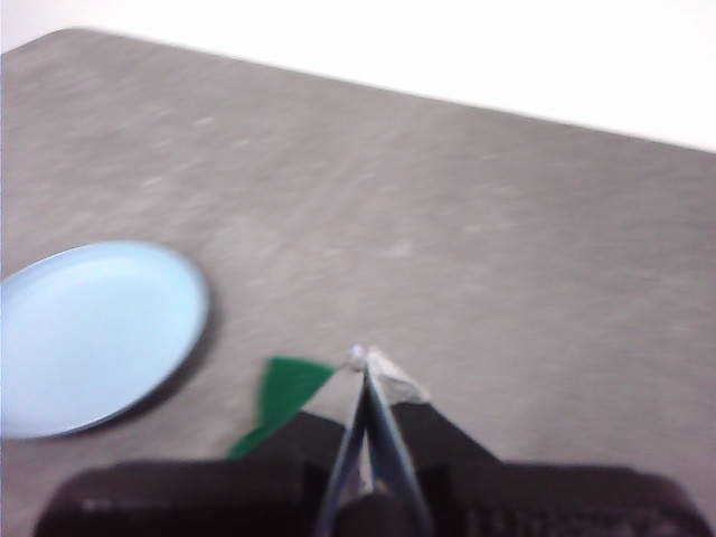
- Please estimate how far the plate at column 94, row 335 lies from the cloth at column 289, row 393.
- 19.7 centimetres
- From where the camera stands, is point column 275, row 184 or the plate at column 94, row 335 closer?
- the plate at column 94, row 335
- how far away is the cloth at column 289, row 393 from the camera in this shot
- 37.8 centimetres
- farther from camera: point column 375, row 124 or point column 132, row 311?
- point column 375, row 124
